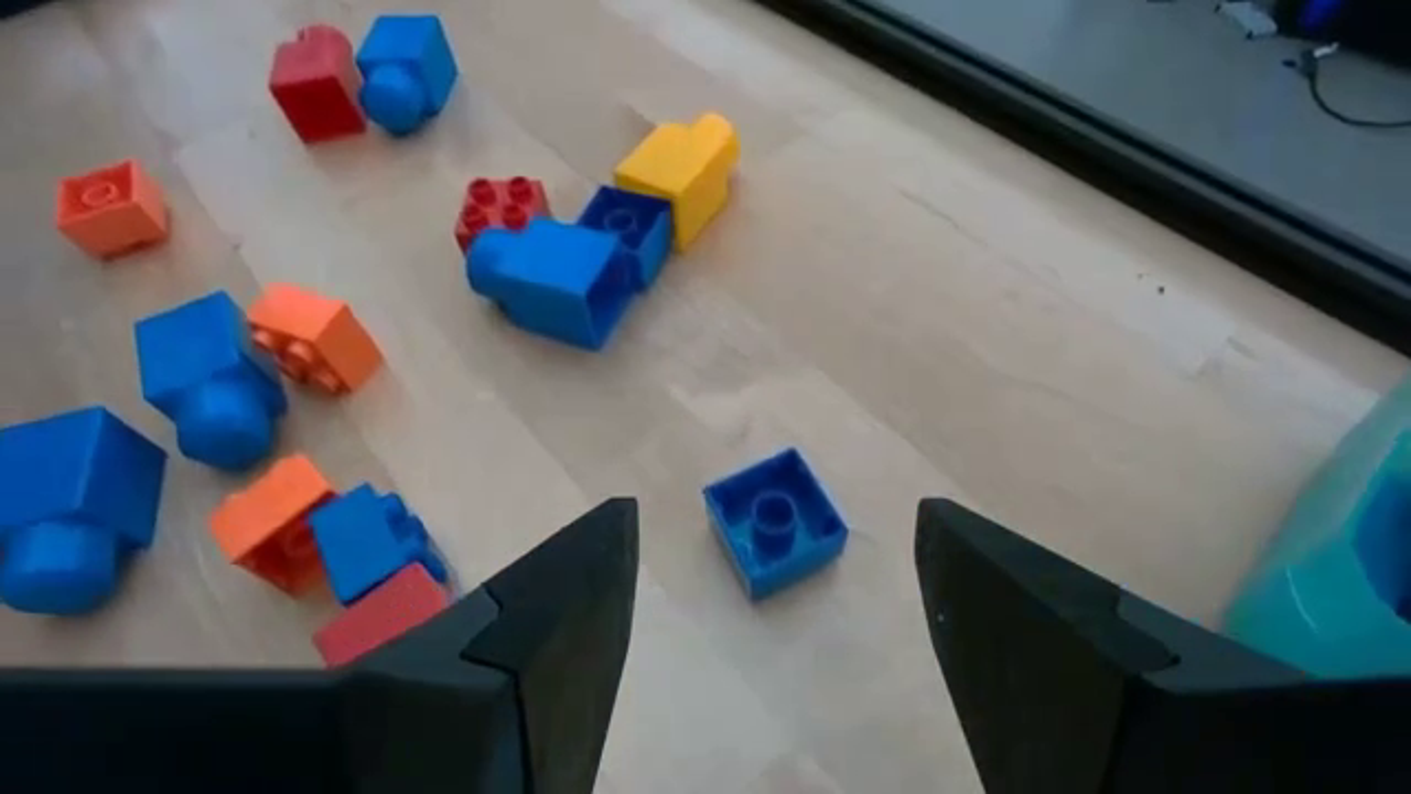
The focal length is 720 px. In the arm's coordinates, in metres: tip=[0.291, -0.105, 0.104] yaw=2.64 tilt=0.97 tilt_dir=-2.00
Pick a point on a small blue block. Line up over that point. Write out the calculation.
Small blue block: pixel (770, 519)
Where the gripper would land: (789, 695)
Offset right in the picture ≈ -0.003 m
Offset up in the picture ≈ 0.045 m
Picture right, in the arm's axes = (cos(yaw), sin(yaw)) = (cos(2.64), sin(2.64)) = (-0.877, 0.481)
Picture up, in the arm's axes = (-sin(yaw), cos(yaw)) = (-0.481, -0.877)
Move = offset right · picture right + offset up · picture up = -0.003 · (-0.877, 0.481) + 0.045 · (-0.481, -0.877) = (-0.019, -0.041) m
Target = tip + move = (0.291, -0.105) + (-0.019, -0.041) = (0.272, -0.146) m
Length of the move = √((-0.019)² + (-0.041)²) = 0.045 m
Lined up before moving (within 0.02 m)? 0.045 ≥ 0.02, so no
